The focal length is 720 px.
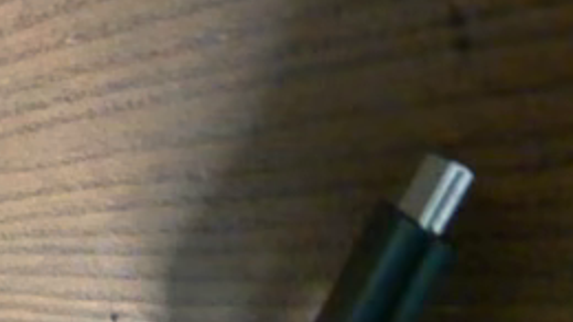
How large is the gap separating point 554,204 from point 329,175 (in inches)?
0.93

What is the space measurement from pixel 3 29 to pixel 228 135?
0.125 feet

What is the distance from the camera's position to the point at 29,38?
9.7cm

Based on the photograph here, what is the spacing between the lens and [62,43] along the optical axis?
95 mm

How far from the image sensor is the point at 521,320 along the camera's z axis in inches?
3.11

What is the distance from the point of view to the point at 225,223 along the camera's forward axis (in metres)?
0.093

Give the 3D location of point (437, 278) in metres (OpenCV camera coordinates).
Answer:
(0.014, 0.012, 0.071)

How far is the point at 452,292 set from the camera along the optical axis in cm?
8.1

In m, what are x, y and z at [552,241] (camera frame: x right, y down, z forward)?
(0.026, 0.008, 0.074)

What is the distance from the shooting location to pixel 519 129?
2.83 inches

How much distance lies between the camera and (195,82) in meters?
0.087

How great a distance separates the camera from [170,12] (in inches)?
3.36

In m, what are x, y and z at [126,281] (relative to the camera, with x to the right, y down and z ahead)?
(-0.024, 0.018, 0.105)

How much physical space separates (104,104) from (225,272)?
2.8 centimetres

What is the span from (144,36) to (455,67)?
3.8 cm

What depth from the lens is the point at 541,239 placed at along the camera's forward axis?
0.075 meters

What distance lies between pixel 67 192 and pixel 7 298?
31 mm
